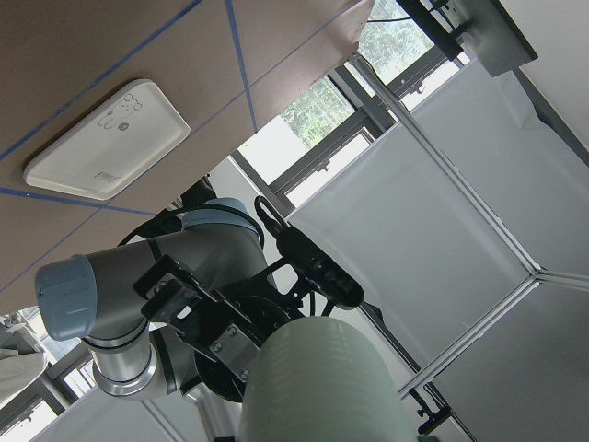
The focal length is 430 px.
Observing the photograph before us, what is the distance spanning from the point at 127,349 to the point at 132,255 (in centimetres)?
14.6

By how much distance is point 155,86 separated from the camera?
0.607 meters

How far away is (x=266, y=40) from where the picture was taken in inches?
30.33

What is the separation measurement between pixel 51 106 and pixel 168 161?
44.8 centimetres

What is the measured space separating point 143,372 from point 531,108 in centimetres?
288.2

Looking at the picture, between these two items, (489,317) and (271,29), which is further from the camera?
(489,317)

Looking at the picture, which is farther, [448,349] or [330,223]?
[330,223]

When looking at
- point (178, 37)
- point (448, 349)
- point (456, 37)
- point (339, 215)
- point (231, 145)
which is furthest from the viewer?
point (339, 215)

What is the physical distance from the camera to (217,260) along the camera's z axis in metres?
0.440

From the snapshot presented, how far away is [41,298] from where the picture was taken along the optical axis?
0.383 meters

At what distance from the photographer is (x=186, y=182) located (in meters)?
1.210

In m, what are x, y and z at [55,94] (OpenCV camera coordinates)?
(-0.272, -0.146, 0.486)

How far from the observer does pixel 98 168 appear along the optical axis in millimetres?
721

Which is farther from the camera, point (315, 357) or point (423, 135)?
point (423, 135)

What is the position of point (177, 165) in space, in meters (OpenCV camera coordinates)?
(-0.280, -0.137, 1.018)

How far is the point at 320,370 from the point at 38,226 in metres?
0.770

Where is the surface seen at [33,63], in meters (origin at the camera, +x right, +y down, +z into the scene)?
(-0.259, -0.158, 0.421)

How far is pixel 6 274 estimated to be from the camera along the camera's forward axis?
0.844 m

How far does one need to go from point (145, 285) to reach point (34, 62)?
0.323 metres

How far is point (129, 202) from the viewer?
0.999 meters

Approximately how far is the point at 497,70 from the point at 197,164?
80.8cm

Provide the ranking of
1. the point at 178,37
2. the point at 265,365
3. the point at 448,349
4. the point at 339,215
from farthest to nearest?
the point at 339,215 > the point at 448,349 > the point at 178,37 > the point at 265,365

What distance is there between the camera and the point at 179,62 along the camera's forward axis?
2.044 feet
